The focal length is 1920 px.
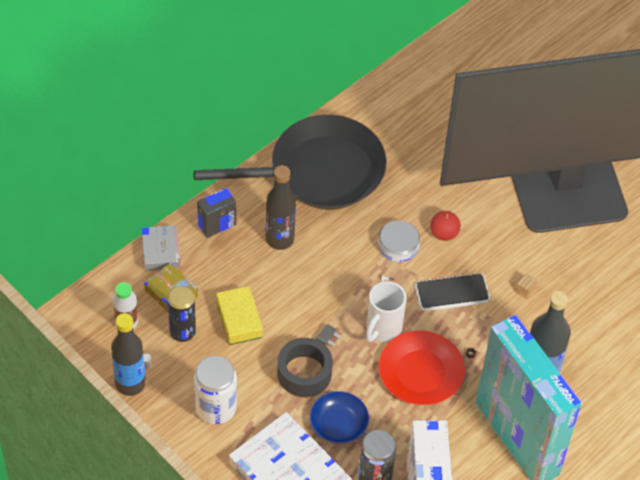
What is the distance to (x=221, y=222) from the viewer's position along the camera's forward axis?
3.92 m

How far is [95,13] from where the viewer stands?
205.11 inches

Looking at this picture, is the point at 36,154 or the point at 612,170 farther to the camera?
the point at 36,154

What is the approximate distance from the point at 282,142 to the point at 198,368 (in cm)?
63.9

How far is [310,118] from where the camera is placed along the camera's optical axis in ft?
13.34

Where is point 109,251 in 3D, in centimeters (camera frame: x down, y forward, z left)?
(2.9, 478.0, 52.4)

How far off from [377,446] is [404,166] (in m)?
0.75

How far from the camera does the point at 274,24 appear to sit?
5211 millimetres

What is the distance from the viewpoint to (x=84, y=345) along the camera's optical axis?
3.79 m

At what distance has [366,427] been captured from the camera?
3680 mm

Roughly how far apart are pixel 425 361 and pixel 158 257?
578 mm

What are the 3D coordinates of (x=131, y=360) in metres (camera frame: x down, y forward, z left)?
(0.227, 3.616, 0.355)

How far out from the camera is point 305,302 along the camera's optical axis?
3859mm

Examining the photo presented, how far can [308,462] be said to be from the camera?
3.62 metres

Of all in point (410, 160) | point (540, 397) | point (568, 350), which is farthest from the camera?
point (410, 160)

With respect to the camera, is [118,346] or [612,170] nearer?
[118,346]

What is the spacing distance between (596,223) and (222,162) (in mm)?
1278

